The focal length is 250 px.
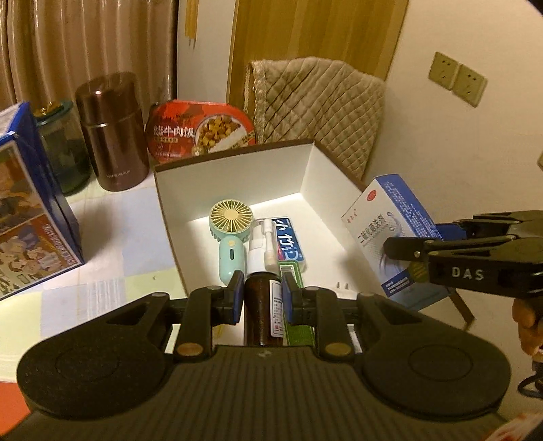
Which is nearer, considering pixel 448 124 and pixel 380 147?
pixel 448 124

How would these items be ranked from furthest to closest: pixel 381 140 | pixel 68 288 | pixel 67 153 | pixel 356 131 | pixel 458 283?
pixel 381 140 → pixel 356 131 → pixel 67 153 → pixel 68 288 → pixel 458 283

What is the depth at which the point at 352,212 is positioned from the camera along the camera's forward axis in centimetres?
22.2

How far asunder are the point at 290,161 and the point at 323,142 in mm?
292

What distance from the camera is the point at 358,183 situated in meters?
0.322

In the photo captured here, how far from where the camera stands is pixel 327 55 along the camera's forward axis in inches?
20.45

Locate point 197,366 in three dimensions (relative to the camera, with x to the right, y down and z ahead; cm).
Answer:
(-1.7, 3.7, 5.3)

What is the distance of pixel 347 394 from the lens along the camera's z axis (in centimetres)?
4.3

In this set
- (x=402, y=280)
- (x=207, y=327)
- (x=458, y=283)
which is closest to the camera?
(x=207, y=327)

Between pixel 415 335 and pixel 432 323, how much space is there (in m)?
0.010

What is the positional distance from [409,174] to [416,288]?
2.125 feet

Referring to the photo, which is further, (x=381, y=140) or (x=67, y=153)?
(x=381, y=140)

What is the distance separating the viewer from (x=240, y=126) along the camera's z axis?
0.418m

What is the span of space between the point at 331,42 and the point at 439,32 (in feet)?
1.076

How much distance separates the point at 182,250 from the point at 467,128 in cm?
71.1

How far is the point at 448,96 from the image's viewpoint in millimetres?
486

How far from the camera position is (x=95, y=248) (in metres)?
0.319

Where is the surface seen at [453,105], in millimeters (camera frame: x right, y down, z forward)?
(500, -293, 486)

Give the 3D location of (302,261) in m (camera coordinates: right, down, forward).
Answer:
(0.050, 0.060, 0.325)

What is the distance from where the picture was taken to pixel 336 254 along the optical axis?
14.76 inches

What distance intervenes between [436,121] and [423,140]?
0.078m

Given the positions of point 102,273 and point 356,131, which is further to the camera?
point 356,131

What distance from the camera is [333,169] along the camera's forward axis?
14.07 inches
